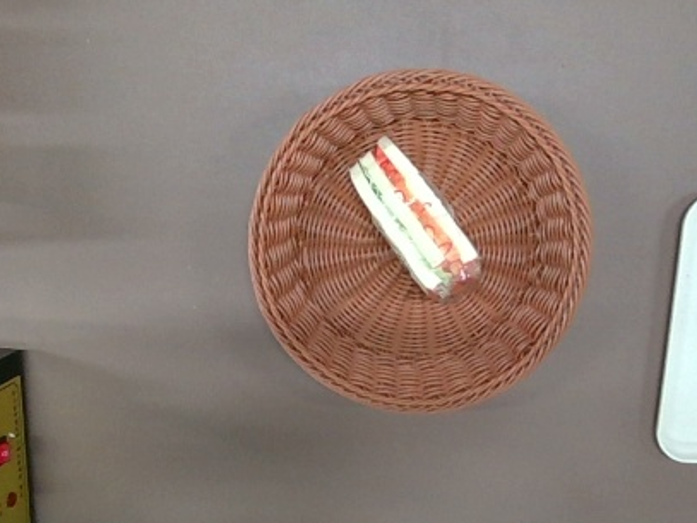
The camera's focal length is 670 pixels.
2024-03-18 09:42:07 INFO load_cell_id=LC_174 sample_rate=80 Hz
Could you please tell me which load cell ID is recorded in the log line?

The load cell ID is LC_174.

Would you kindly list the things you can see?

A woven basket, a wrapped sandwich, part of a white tray-like object, and part of a black and yellow object

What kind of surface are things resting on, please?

A plain greyish-brown surface

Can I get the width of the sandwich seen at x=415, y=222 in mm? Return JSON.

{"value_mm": 50}

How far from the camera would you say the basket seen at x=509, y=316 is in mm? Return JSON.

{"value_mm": 623}

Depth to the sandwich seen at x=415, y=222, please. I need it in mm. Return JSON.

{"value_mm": 522}

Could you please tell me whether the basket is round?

Yes, it is round.

